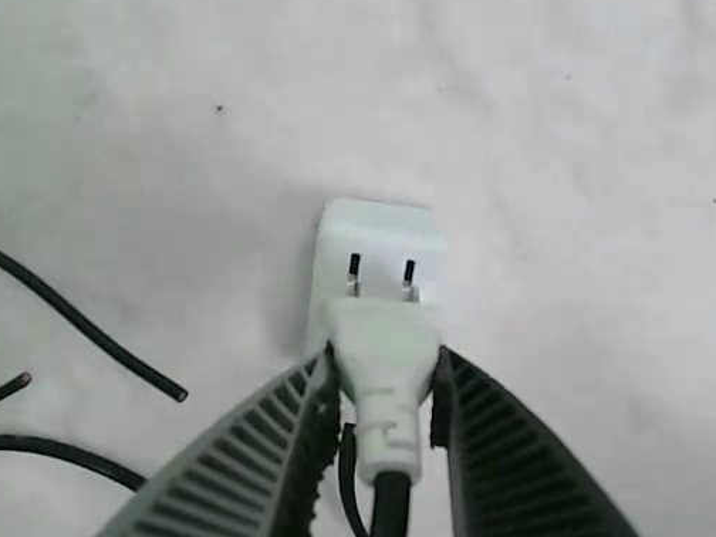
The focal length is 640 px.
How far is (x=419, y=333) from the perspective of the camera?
0.127 metres

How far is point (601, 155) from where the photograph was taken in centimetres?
13.6

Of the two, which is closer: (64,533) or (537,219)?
(537,219)

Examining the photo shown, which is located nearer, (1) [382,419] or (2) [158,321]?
(1) [382,419]

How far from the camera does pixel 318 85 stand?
13.3cm

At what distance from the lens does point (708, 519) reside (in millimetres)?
187

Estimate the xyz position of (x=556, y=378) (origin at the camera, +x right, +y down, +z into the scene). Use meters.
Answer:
(0.052, 0.029, 0.169)

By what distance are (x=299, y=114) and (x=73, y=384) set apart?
10.0 cm

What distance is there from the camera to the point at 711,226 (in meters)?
0.141

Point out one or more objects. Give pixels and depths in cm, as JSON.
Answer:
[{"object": "held plug", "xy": [384, 351], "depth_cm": 12.4}]

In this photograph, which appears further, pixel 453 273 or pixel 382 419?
pixel 453 273

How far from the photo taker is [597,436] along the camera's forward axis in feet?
0.581

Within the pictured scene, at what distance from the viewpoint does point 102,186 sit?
14.9 cm

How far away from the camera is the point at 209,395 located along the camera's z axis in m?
0.178

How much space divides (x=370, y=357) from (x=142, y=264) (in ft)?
0.224

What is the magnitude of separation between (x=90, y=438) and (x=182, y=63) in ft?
0.373

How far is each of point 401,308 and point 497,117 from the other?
0.149 feet

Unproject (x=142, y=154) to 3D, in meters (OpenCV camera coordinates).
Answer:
(-0.048, -0.025, 0.145)
